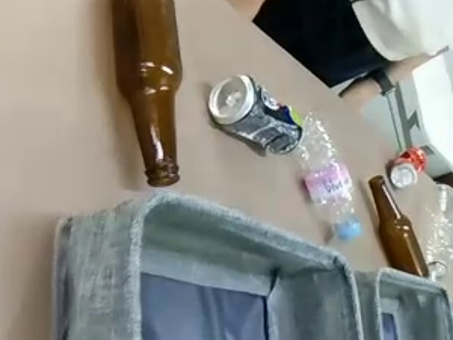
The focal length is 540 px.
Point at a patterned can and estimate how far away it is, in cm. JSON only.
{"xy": [243, 108], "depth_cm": 50.7}
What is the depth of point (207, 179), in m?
0.50
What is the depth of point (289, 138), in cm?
57.8
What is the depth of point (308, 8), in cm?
79.4
